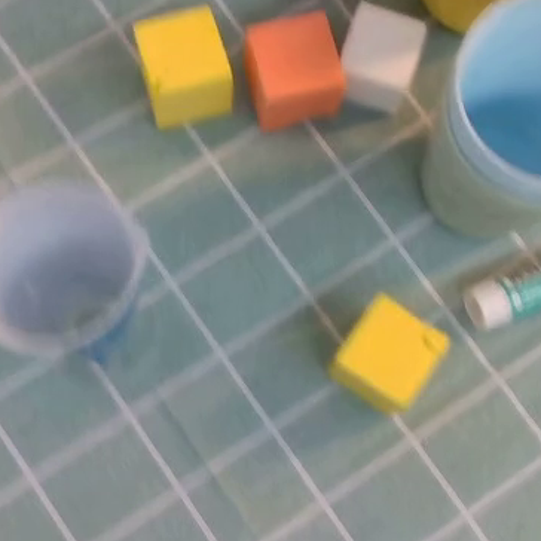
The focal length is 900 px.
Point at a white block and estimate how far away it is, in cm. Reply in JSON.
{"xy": [385, 54], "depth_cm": 40.2}
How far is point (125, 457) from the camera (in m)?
0.385
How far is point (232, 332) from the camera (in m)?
0.400
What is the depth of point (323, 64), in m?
0.389
